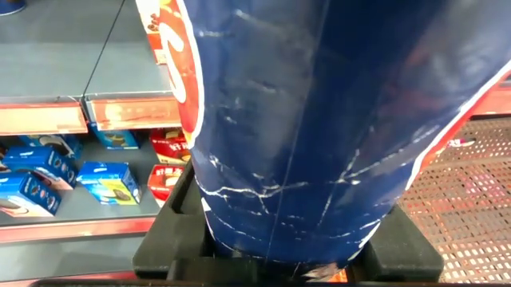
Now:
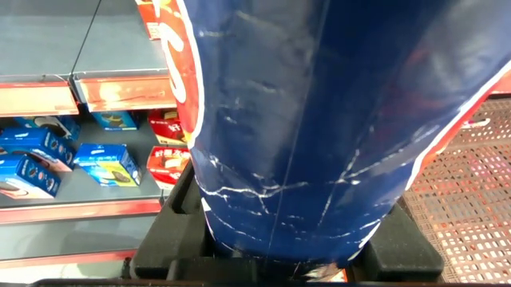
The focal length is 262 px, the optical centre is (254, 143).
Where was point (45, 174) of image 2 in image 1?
[47, 192]
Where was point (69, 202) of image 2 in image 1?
[69, 221]
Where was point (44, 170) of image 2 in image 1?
[46, 188]
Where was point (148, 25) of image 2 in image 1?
[155, 51]
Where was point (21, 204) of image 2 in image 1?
[21, 222]
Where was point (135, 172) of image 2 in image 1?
[135, 190]
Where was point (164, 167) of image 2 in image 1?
[164, 185]
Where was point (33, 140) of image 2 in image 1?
[37, 158]
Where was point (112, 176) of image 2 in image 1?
[113, 194]
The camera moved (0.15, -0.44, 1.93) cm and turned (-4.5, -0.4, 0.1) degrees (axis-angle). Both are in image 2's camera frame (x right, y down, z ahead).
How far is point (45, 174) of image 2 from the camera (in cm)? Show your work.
Same point in image 1: (47, 192)
Lens distortion: small
Corrected for the turn = (47, 192) rotated by (4.5, 0.4, -0.1) degrees = (52, 171)
Shift in x = 52 - 45 = 7 px, too small to triangulate
Depth by eye ≈ 59.6 cm
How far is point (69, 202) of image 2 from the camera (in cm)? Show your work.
Same point in image 1: (69, 221)
Lens distortion: small
Corrected for the turn = (69, 221) rotated by (4.5, 0.4, -0.1) degrees = (75, 199)
Shift in x = 75 - 69 = 6 px, too small to triangulate
Depth by eye ≈ 62.3 cm
